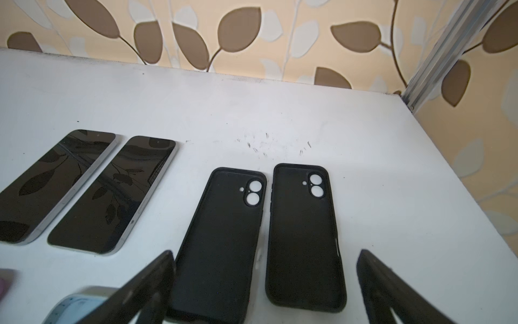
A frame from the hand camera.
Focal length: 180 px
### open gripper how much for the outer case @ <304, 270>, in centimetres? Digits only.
7.4

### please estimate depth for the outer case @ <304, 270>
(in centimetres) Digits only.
17.5

